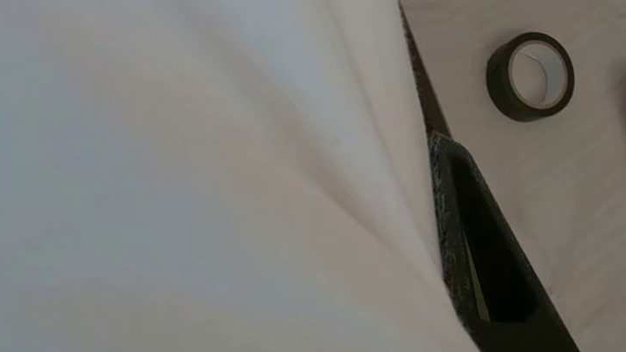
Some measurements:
Q1. How far does the tape roll at (530, 75) lie from the point of view of this shot? (in cm) Digits only.
A1. 35.9

Q2. Guess how far pixel (461, 14) is from the lens. (in cm) Digits only.
A2. 36.6

Q3. Estimate the distance between the camera and pixel (482, 112). (in cm) Digits only.
A3. 36.3

